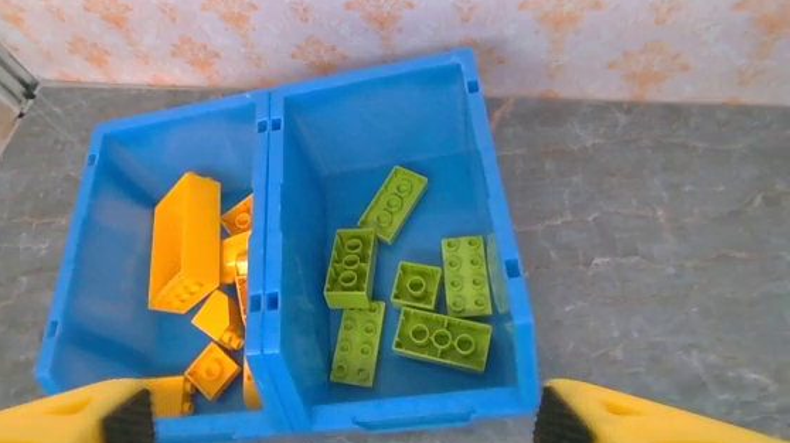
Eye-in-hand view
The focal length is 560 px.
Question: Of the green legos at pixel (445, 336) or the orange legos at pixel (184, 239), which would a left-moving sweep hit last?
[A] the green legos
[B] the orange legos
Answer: B

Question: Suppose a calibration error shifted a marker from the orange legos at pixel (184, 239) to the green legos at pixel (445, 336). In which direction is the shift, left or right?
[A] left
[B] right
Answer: B

